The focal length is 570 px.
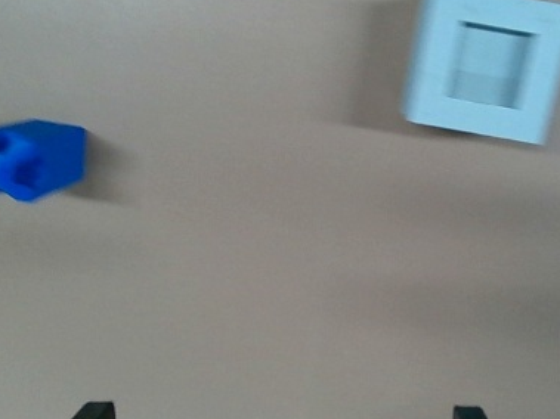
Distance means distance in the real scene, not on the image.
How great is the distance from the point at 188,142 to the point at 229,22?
102 millimetres

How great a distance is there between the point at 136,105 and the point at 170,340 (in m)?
0.21

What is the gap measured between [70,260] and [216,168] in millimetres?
158

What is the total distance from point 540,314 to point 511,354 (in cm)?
4.5

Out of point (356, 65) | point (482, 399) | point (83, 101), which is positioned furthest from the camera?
point (482, 399)

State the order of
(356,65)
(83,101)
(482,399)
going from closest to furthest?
(356,65) < (83,101) < (482,399)

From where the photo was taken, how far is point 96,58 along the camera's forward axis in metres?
0.47

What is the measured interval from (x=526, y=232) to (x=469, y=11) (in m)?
0.20

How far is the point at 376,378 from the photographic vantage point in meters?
0.52

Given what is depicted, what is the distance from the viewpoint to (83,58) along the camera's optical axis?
47.1cm

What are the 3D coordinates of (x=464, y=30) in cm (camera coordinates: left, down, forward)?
(-12.3, -11.9, 36.8)

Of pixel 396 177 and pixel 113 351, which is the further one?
pixel 113 351

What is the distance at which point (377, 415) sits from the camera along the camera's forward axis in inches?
20.77

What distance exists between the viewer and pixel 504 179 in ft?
1.50

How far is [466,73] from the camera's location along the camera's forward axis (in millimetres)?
375

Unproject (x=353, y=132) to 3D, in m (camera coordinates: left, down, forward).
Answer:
(-0.061, -0.063, 0.462)

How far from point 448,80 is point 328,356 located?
0.895 ft

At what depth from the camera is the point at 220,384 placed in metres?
0.54

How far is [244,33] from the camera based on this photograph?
45.1 cm

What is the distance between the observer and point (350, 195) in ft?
1.56

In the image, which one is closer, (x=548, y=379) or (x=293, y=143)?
(x=293, y=143)

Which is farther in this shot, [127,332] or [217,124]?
[127,332]

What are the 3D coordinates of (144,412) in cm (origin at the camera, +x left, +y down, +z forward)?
(12.8, 19.3, 55.1)
